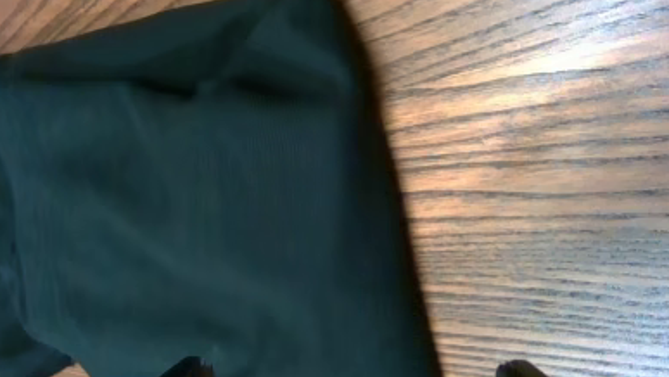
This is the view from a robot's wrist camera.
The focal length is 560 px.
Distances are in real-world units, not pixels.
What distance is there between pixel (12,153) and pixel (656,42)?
The distance is about 26.1 cm.
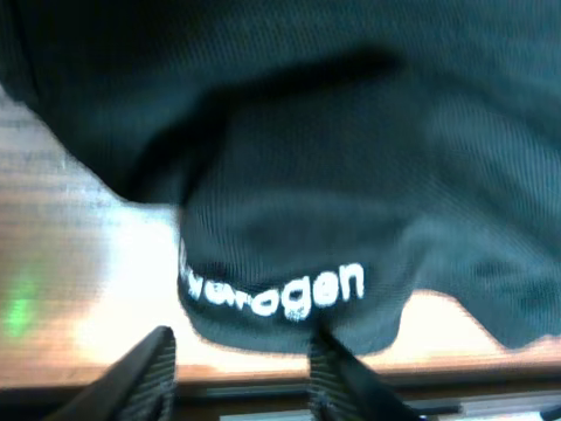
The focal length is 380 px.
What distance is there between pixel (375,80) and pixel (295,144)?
The distance is about 1.9 cm.
